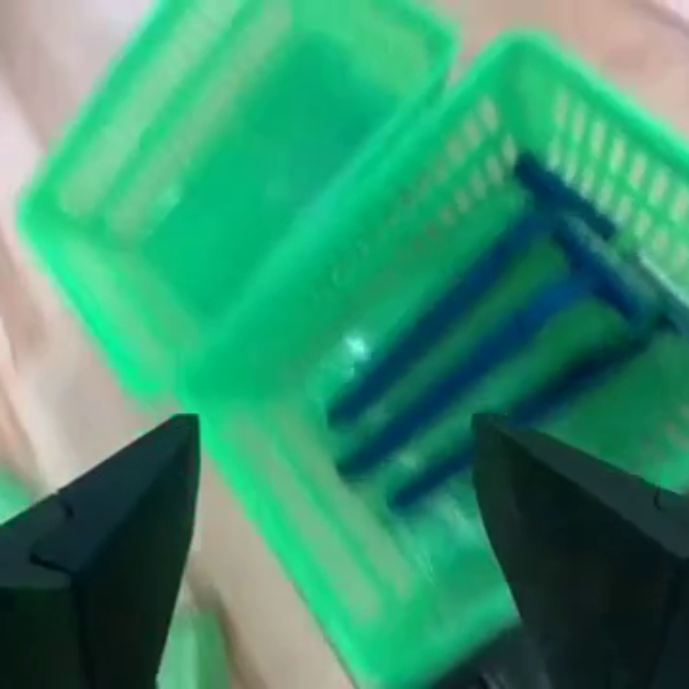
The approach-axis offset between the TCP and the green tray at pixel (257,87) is 8 in.
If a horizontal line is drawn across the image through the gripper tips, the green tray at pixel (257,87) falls above it.
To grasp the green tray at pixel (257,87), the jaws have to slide left.
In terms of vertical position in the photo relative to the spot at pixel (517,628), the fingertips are further up.
